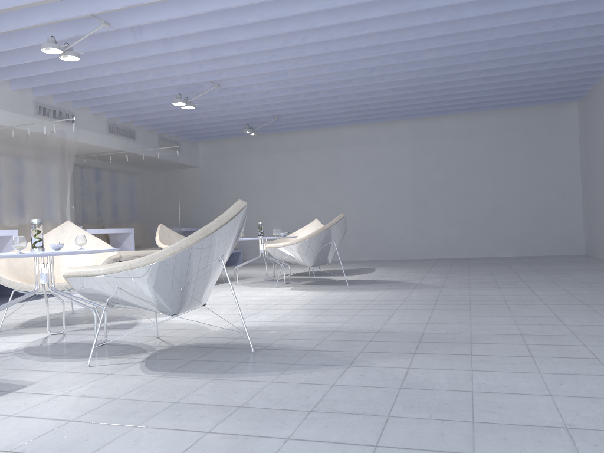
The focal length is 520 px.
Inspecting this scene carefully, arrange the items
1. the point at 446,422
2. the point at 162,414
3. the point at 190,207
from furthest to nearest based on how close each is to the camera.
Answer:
the point at 190,207
the point at 162,414
the point at 446,422

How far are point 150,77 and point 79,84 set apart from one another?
100 centimetres

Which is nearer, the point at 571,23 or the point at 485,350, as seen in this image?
the point at 485,350

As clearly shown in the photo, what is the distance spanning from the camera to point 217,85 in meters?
6.43

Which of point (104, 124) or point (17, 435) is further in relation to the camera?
point (104, 124)

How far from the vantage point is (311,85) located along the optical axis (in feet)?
23.0

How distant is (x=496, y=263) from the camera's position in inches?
294

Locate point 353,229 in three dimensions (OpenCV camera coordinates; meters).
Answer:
(0.97, 0.06, 9.79)

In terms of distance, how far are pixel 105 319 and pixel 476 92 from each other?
6.49 meters

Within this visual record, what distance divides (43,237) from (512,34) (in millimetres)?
4752

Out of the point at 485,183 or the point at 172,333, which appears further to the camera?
the point at 485,183

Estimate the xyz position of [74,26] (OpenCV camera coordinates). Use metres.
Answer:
(-2.07, -1.82, 4.76)

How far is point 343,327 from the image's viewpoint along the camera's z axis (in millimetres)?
3144

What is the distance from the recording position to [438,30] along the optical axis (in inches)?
203

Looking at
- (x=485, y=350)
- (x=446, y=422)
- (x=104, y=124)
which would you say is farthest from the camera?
(x=104, y=124)

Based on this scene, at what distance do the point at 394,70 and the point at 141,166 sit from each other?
4198 mm

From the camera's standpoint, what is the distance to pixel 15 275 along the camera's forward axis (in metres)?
3.77

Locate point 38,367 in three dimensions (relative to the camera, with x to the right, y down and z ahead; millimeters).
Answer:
(-1243, 664, 2468)

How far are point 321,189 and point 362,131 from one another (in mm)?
1325

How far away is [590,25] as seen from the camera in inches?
199

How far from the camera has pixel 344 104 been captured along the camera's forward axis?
794cm

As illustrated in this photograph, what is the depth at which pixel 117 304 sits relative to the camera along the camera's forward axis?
2.49 metres

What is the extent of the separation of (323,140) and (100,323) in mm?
7887
